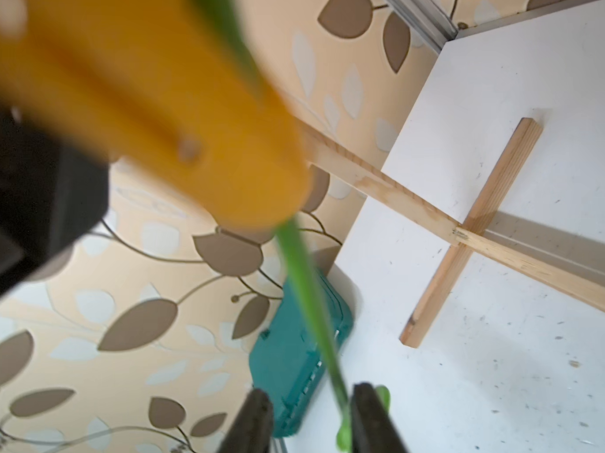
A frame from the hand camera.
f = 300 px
[request] How far forward is the teal case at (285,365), measured from the fingertips along where the gripper points, in m?
[reply] 0.302
[request] how far sideways is the teal case from the tool tip
(Unit: m)
[reply] left 0.037
